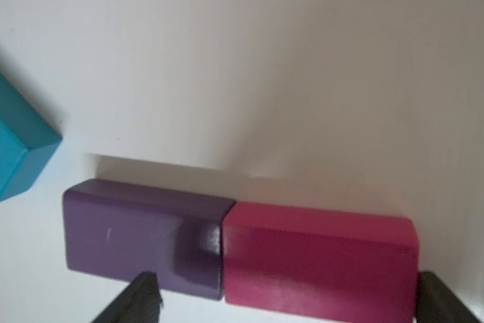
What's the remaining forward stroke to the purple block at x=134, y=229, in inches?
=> 0.6 inches
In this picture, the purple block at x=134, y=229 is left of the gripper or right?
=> left
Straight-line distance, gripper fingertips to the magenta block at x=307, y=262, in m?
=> 0.013 meters
